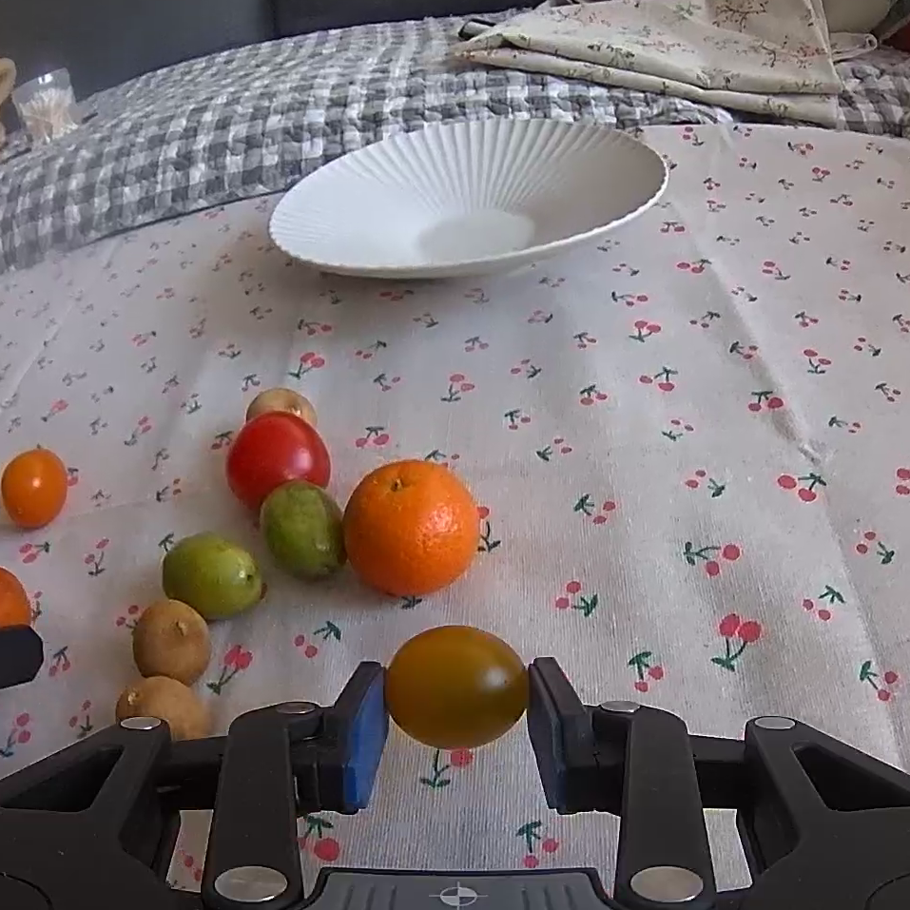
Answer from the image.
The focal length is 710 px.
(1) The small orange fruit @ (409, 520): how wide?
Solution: 0.04 m
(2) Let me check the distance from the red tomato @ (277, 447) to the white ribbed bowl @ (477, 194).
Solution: 0.25 m
